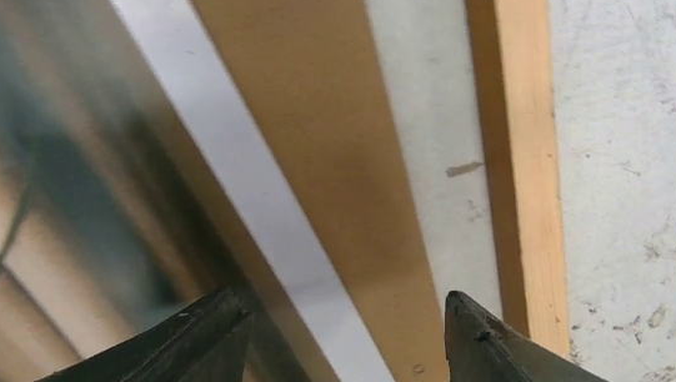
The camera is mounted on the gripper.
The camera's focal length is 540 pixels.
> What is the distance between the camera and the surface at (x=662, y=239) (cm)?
20.2
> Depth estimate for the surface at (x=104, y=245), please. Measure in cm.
15.8
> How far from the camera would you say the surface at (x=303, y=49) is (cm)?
15.6
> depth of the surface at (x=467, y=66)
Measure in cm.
16.8
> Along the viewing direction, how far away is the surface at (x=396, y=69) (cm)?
16.5
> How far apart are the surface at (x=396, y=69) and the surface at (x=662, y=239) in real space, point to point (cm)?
12.7
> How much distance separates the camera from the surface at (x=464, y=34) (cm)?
16.5
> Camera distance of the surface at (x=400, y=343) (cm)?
19.1
